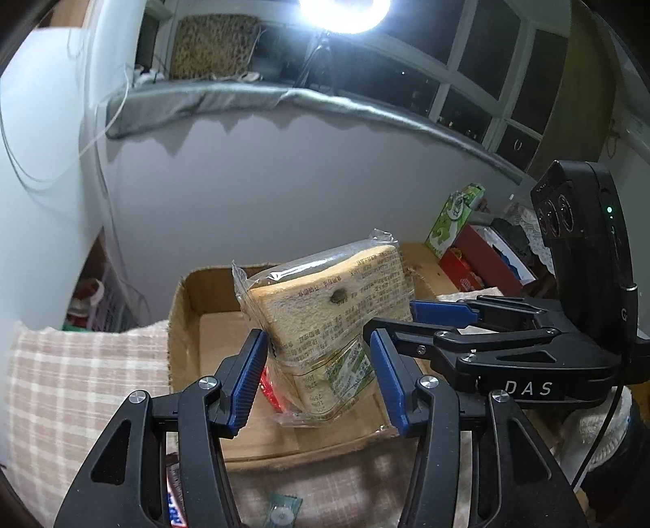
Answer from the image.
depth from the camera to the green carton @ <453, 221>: 79.5 cm
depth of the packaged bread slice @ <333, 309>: 12.5 cm
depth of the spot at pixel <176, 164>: 45.6 cm
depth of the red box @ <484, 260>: 70.0 cm
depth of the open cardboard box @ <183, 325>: 18.9 cm
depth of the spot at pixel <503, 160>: 152.6 cm
